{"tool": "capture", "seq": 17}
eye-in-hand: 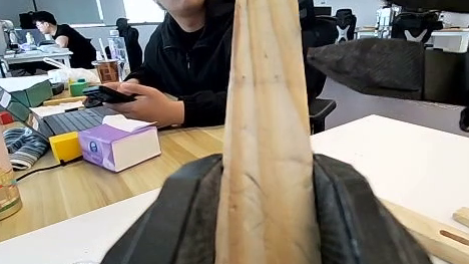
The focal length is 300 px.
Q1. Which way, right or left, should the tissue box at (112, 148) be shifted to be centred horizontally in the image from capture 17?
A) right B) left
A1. A)

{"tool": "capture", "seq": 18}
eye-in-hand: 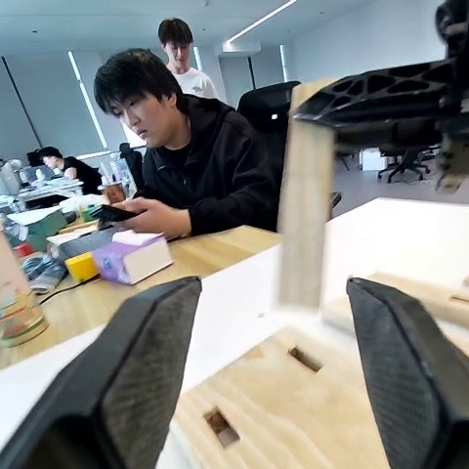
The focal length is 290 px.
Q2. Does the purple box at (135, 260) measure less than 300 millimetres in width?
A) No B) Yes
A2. B)

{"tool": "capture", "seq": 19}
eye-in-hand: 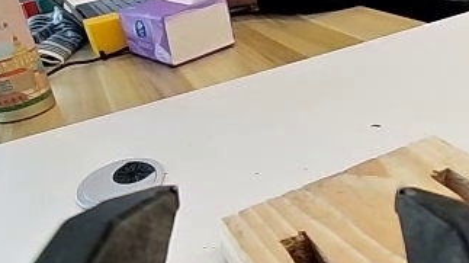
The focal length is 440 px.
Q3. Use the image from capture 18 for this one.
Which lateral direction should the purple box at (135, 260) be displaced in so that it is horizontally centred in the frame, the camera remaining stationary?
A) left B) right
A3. B)

